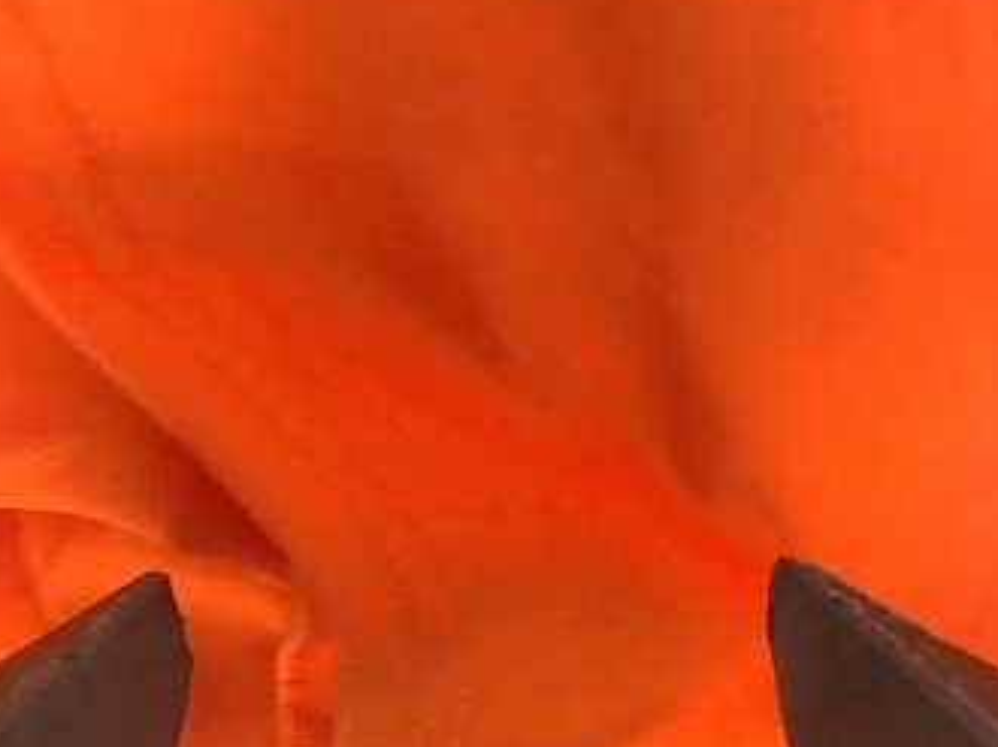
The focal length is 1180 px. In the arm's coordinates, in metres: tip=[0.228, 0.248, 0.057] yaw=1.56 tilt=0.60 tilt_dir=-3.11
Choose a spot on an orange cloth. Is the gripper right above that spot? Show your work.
Orange cloth: at (446, 185)
Going straight down, the gripper lands at: (481, 552)
Error right in the image ≈ -0.006 m
Error up in the image ≈ 0.049 m
Image right, in the arm's axes = (cos(yaw), sin(yaw)) = (cos(1.56), sin(1.56)) = (0.011, 1.000)
Image up, in the arm's axes = (-sin(yaw), cos(yaw)) = (-1.000, 0.011)
Move = error right × image right + error up × image up = -0.006 × (0.011, 1.000) + 0.049 × (-1.000, 0.011) = (-0.049, -0.005) m
Target = tip + move = (0.228, 0.248) + (-0.049, -0.005) = (0.179, 0.243) m
Distance to move = √((-0.049)² + (-0.005)²) = 0.049 m
Lined up (within 0.02 m)? 0.049 ≥ 0.02, so no
